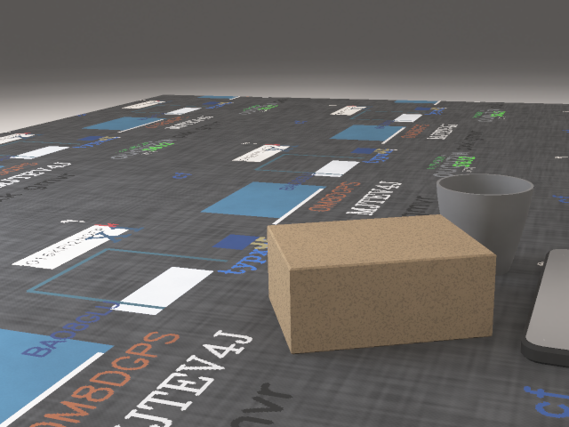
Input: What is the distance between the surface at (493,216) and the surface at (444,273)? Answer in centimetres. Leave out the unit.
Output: 9
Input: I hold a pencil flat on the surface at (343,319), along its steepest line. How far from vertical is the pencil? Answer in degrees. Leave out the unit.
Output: 0
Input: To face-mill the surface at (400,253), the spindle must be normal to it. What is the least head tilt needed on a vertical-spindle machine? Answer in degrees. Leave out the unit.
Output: 0
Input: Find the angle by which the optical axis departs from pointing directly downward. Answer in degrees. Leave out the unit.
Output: 75
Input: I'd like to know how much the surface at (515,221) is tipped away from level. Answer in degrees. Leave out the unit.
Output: 79
